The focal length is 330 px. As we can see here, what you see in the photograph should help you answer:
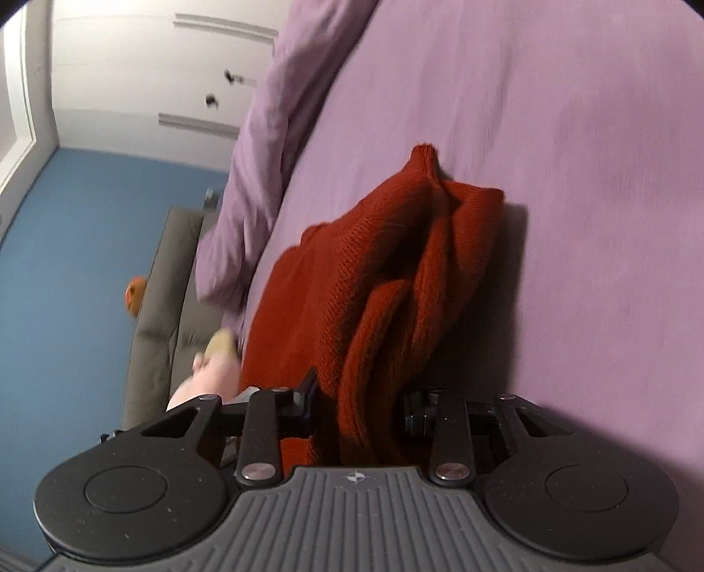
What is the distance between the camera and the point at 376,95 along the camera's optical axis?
1.048 ft

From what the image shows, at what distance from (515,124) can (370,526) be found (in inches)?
6.69

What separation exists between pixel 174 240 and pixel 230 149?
92.4 centimetres

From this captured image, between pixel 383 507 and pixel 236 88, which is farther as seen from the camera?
pixel 236 88

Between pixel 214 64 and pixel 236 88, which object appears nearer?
pixel 214 64

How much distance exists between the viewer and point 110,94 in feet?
4.747

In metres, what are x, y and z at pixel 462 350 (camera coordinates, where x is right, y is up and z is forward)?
(0.051, -0.025, 0.150)

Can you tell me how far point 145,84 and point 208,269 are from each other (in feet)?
5.255

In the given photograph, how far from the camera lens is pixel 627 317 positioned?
7.6 centimetres

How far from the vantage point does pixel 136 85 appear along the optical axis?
1.469 metres

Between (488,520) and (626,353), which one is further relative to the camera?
(626,353)

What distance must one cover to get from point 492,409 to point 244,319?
123.4cm

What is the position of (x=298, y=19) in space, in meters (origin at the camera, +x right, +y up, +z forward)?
(-0.117, 0.574, 0.481)

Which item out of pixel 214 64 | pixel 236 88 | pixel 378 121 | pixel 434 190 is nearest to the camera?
pixel 434 190

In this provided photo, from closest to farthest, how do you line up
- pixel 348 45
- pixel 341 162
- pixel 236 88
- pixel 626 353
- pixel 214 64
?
pixel 626 353 < pixel 341 162 < pixel 348 45 < pixel 214 64 < pixel 236 88

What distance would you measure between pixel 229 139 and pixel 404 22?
86.63 inches

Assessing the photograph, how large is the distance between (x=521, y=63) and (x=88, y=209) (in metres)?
2.556

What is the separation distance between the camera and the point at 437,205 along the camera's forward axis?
4.24 inches

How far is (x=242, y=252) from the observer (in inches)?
42.77

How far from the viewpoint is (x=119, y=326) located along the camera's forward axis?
1576 millimetres

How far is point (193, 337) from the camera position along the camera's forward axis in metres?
1.498

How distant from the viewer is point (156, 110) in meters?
1.694

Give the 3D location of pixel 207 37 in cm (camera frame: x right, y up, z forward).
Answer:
(-87.8, 155.6, 132.5)
